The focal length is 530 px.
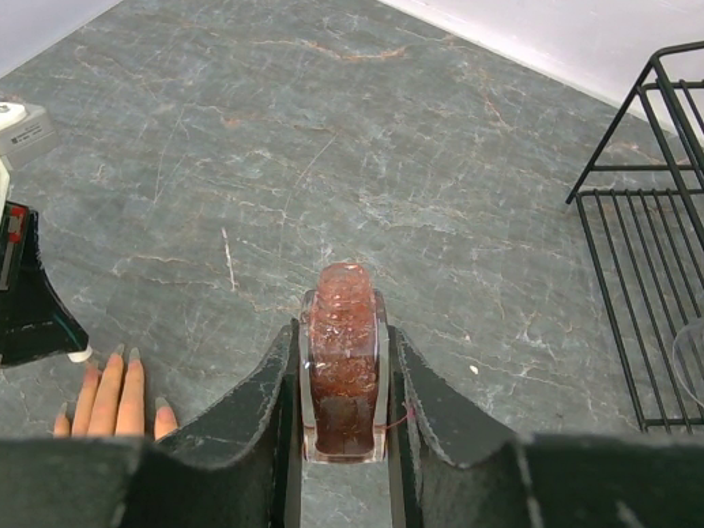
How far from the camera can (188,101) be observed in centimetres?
57.8

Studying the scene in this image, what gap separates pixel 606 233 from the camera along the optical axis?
48.6 cm

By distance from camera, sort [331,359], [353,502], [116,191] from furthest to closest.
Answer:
[116,191], [353,502], [331,359]

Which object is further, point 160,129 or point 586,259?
point 160,129

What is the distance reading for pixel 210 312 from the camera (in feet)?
1.473

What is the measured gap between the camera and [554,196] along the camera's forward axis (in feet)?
1.675

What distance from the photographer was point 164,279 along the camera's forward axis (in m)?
0.465

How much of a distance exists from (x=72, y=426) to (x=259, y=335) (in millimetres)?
153

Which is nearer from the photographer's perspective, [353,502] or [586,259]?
[353,502]

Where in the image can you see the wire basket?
[685, 211]

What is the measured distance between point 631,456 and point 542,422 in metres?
0.404

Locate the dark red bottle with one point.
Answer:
(345, 388)

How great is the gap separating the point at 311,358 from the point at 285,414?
2.1 cm

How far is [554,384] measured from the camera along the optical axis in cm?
41.6

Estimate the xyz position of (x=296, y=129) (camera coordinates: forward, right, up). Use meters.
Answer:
(0.556, -0.058, 0.140)

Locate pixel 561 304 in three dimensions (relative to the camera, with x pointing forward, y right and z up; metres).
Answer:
(0.452, 0.179, -0.034)

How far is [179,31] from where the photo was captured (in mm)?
640

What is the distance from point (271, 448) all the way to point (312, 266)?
396mm

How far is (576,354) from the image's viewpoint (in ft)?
1.405
